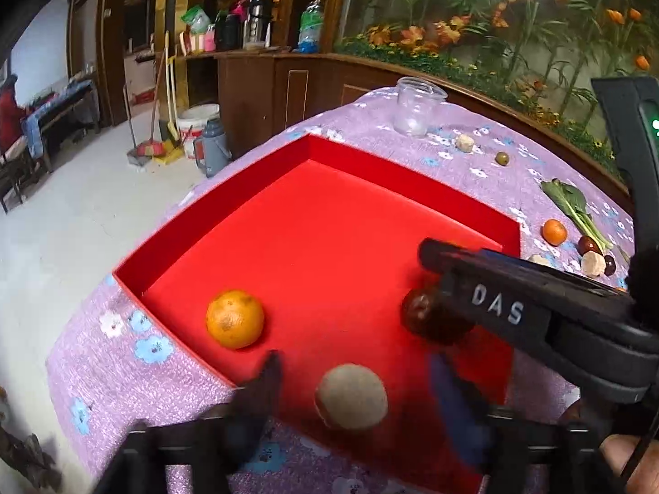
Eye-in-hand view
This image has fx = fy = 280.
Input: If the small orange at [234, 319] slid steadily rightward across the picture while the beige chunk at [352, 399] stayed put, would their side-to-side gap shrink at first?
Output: yes
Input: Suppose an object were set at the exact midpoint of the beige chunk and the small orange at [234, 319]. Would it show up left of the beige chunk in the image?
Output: yes
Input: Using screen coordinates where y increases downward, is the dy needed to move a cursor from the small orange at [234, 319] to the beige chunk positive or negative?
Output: positive
